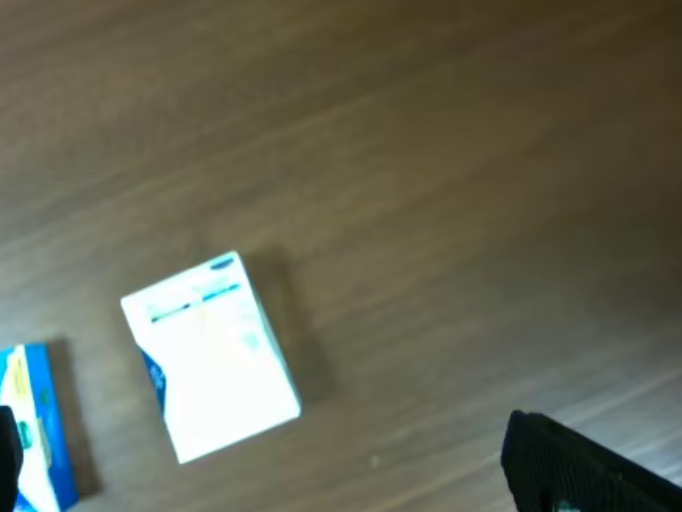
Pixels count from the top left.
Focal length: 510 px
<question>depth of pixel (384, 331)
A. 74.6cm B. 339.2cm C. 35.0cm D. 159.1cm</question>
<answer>C.</answer>
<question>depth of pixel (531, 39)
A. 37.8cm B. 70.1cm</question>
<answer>A.</answer>
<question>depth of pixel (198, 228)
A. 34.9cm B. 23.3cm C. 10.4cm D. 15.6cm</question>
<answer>A.</answer>
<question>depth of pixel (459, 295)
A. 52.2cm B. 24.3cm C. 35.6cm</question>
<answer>C.</answer>
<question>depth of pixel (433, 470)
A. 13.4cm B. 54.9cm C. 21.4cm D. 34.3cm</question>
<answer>D.</answer>
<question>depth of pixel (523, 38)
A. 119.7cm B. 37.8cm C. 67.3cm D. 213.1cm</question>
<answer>B.</answer>
